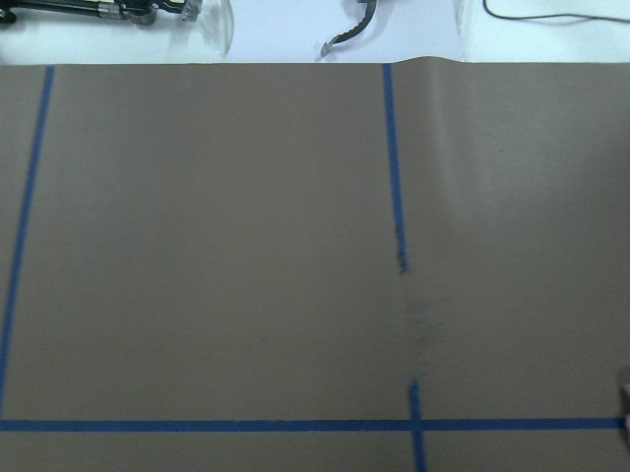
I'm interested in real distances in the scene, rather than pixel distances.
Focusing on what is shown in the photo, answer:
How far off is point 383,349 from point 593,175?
300 millimetres

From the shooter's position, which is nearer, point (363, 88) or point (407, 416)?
point (407, 416)

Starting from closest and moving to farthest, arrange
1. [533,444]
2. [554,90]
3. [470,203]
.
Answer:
[533,444], [470,203], [554,90]

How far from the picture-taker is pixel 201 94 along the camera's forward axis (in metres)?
0.53

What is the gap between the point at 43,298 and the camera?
1.536ft

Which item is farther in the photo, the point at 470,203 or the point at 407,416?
the point at 470,203

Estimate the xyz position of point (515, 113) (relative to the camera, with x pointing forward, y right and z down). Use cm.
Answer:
(52.1, 22.7, -14.3)

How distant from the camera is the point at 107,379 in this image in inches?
17.52

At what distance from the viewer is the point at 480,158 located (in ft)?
1.66

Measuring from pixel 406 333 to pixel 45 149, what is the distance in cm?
44.4

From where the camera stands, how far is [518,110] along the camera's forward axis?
52.2cm

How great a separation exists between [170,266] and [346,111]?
26.0 centimetres

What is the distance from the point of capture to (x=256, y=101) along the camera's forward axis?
0.53 meters

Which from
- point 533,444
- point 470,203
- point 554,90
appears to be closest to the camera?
point 533,444

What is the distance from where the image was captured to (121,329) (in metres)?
0.46

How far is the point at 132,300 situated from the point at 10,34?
1.589 feet

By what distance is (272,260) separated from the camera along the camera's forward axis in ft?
1.56

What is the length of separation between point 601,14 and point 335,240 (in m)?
0.57

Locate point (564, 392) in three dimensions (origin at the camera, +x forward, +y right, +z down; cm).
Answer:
(43.3, 23.6, 14.6)

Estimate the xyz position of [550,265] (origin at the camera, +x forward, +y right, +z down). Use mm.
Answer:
(470, 241, 28)

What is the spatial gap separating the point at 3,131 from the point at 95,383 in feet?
1.02

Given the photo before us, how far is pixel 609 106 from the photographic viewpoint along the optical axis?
1.711 feet

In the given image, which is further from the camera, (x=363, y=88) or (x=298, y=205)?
(x=363, y=88)
